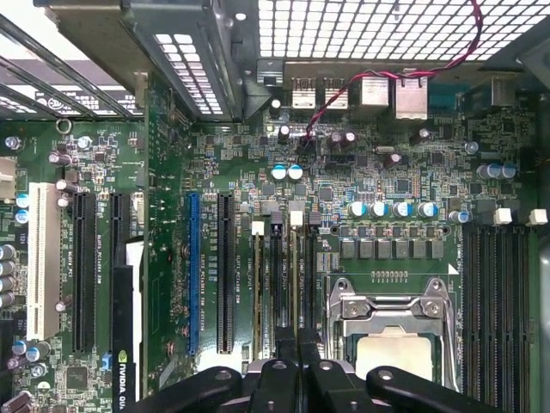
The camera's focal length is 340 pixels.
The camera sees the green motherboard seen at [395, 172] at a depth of 20.2 cm.
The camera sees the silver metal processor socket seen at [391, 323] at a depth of 19.4 cm.
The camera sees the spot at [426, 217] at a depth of 20.0 cm.
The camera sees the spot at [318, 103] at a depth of 19.0 cm.
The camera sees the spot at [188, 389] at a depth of 9.8 cm.
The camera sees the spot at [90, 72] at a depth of 13.9 cm.
